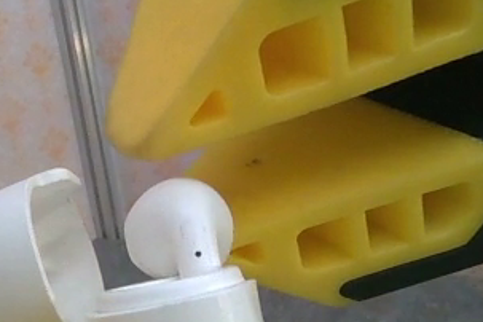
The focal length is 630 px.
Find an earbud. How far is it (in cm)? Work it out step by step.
Location: (179, 228)
Edges: (124, 231), (232, 225)
Span in the image = √((232 - 124)² + (231 - 225)²) = 108 px
Actual span ≈ 1.5 cm
Distance from the camera = focal length × actual span / span in the image = 630 × 1.5 / 108 = 8.8 cm
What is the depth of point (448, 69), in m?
0.136
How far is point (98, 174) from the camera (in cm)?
97.8
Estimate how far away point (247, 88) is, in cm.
9.1
